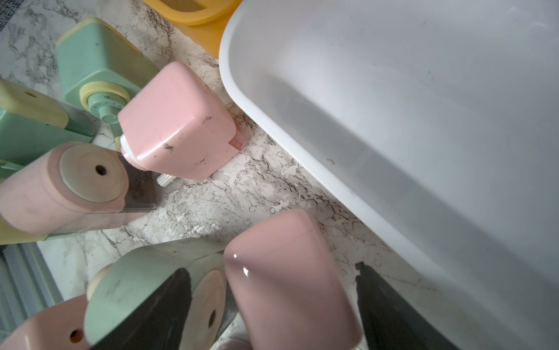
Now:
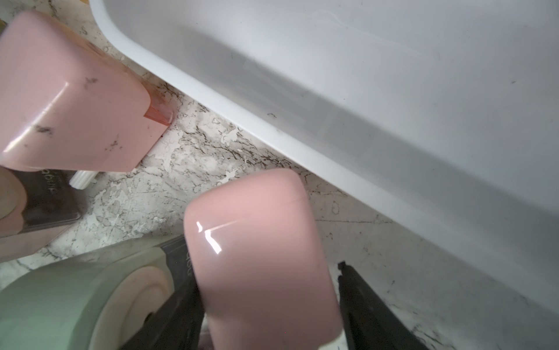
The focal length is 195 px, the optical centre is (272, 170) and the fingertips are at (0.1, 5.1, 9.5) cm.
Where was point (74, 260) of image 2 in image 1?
[162, 249]
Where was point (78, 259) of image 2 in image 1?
[163, 248]
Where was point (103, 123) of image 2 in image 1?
[202, 146]
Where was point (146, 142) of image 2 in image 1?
[221, 161]
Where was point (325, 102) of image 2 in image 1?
[379, 158]
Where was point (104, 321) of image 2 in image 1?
[190, 308]
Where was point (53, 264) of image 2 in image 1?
[148, 247]
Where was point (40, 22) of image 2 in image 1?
[184, 71]
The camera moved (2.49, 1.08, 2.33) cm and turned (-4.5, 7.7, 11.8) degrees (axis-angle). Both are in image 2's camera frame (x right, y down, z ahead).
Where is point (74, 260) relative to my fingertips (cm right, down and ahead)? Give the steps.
Same point in image 1: (162, 249)
Lens distortion: small
Corrected for the turn = (162, 249) rotated by (4.5, -7.7, -11.8) degrees = (148, 262)
Parallax in x = 148 - 74 = 74 px
Pixels from centre = 148 - 272 = -124 px
Depth = (focal length * move right - pixels from centre * move ahead) / parallax = (195 * 2.49 - (-124) * 2.33) / 74 = (485.55 - (-288.92)) / 74 = 774.47 / 74 = 10.5 cm
Right of the camera: about -10.6 cm
Down from the camera: about 4.6 cm
Offset = (right, down, depth) - fingertips = (-10.6, 4.6, 10.5) - (0.1, 5.1, 9.5) = (-10.7, -0.5, 1.0) cm
Would closing now pinch that exact spot? no
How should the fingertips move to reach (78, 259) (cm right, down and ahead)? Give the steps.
Same point in image 1: (163, 248)
Lens distortion: small
Corrected for the turn = (163, 248) rotated by (4.5, -7.7, -11.8) degrees = (149, 261)
Parallax in x = 149 - 78 = 71 px
Pixels from centre = 149 - 272 = -123 px
Depth = (focal length * move right - pixels from centre * move ahead) / parallax = (195 * 2.49 - (-123) * 2.33) / 71 = (485.55 - (-286.59)) / 71 = 772.14 / 71 = 10.9 cm
Right of the camera: about -10.8 cm
Down from the camera: about 4.7 cm
Offset = (right, down, depth) - fingertips = (-10.8, 4.7, 10.9) - (0.1, 5.1, 9.5) = (-10.9, -0.4, 1.4) cm
Would closing now pinch that exact spot? no
